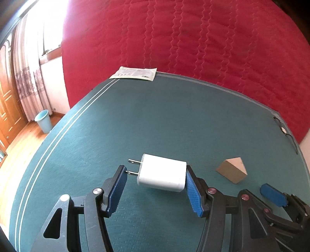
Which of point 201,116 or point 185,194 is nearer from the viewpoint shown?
point 185,194

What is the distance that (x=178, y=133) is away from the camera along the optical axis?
0.192m

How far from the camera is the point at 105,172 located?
13.6 centimetres

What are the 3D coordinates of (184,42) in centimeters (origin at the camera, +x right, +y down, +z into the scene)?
(10.7, -33.8, 32.3)

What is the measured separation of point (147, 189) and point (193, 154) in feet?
0.268

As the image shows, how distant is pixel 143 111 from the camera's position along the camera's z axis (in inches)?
8.90

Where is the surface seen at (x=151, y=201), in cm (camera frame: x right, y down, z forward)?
(-0.4, 7.3, 11.7)

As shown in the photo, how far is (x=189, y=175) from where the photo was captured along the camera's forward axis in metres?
0.098

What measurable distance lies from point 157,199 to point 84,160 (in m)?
0.110

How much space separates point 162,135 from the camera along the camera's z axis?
0.186 m

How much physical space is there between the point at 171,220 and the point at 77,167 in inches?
5.35

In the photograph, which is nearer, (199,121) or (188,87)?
(199,121)

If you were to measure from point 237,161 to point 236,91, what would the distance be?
0.405 metres

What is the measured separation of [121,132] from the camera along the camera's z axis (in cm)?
18.5

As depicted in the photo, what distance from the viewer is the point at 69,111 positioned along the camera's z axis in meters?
0.215

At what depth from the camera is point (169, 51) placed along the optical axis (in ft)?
1.181
